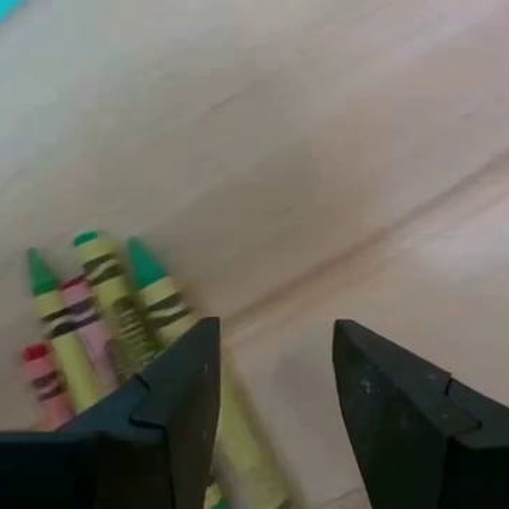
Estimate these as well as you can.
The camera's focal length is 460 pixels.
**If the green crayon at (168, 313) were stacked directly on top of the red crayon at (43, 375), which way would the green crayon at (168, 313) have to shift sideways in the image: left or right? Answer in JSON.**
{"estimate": "left"}

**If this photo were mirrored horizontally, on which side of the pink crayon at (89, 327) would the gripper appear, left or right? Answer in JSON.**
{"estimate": "left"}

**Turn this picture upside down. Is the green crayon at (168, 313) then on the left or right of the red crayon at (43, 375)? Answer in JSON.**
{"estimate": "left"}

